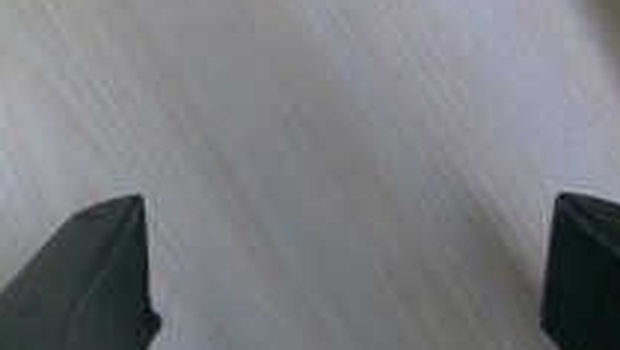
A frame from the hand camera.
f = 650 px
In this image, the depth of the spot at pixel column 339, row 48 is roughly 14.7 cm.
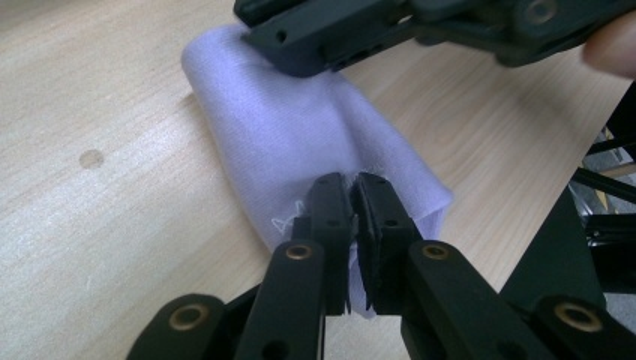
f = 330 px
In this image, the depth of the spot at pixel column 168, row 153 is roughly 11.0 cm.
